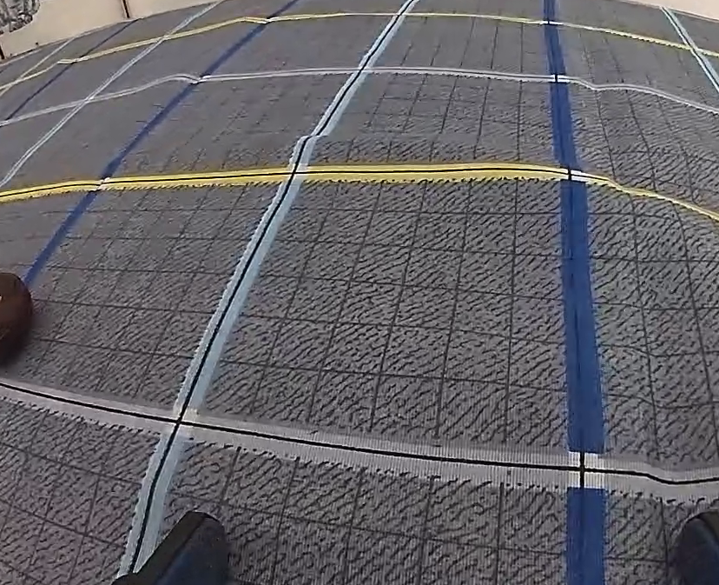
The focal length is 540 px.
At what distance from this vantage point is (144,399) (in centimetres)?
14.5

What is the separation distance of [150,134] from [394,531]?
0.239m

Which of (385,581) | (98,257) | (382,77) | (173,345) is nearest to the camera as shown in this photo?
(385,581)

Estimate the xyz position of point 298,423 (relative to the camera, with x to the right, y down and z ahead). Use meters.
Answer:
(-0.016, 0.032, 0.132)

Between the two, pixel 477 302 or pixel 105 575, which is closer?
pixel 105 575

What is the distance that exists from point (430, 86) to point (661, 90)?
12.5 cm

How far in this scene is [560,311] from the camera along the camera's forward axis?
145 mm

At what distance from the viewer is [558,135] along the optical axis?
8.32 inches

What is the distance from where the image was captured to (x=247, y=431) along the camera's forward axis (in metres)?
0.132

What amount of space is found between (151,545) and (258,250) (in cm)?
10.1

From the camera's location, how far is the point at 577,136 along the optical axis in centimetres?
21.0

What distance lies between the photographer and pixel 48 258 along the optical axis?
203 mm

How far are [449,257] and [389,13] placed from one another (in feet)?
0.893

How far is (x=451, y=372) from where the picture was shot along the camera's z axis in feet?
0.445

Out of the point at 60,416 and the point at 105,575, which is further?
the point at 60,416

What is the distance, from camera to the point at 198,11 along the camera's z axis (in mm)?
454

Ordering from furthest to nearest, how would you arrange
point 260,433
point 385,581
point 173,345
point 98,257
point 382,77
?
point 382,77 → point 98,257 → point 173,345 → point 260,433 → point 385,581

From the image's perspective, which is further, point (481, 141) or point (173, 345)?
point (481, 141)

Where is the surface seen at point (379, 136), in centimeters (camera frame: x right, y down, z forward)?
(0.7, -6.7, 22.3)

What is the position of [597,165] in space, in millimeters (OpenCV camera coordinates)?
(92, -53, 193)

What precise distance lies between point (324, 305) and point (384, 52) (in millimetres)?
201

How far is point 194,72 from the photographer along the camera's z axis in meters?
0.319

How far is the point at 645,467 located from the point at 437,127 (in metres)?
0.165
